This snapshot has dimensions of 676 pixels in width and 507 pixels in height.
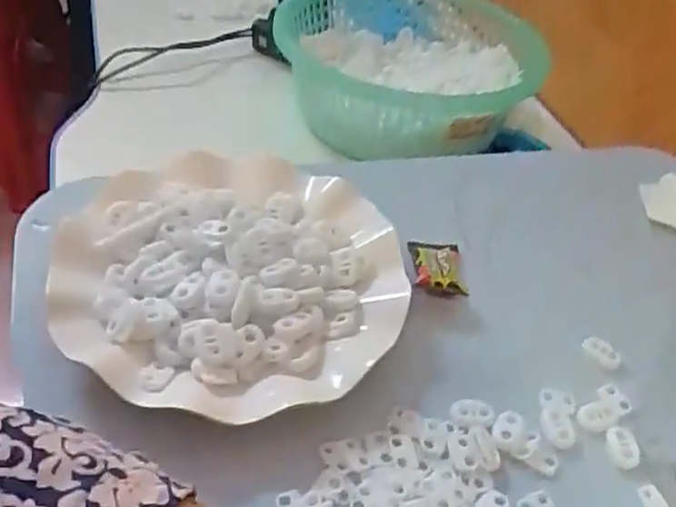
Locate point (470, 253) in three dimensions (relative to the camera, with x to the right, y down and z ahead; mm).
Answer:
(85, 0, 445)

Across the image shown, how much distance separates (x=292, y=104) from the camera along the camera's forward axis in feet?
2.396

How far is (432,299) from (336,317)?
0.224ft

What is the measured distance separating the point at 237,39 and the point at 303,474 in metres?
0.552

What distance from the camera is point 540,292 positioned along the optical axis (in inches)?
16.92

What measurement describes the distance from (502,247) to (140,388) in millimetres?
249

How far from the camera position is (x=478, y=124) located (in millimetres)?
581

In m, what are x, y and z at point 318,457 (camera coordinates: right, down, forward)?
(-0.009, 0.094, 0.320)

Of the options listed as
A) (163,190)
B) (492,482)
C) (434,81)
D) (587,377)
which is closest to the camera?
(492,482)

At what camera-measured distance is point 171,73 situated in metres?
0.722

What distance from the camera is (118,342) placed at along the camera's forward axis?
1.096 ft

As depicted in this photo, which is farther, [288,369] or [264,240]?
[264,240]

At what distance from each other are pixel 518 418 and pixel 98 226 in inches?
9.59

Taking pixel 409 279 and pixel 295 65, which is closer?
pixel 409 279

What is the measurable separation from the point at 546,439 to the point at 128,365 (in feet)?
0.677

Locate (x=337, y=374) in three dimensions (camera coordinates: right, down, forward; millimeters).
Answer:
(0, 60, 342)

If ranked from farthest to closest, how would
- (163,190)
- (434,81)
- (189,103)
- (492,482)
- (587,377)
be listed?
(189,103) → (434,81) → (163,190) → (587,377) → (492,482)

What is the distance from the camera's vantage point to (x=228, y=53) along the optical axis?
758 mm

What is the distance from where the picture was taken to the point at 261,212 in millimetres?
403

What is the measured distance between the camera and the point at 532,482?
0.329m

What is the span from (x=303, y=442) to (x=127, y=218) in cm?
16.3

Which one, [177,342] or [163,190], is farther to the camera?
[163,190]

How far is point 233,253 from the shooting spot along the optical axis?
0.372 meters
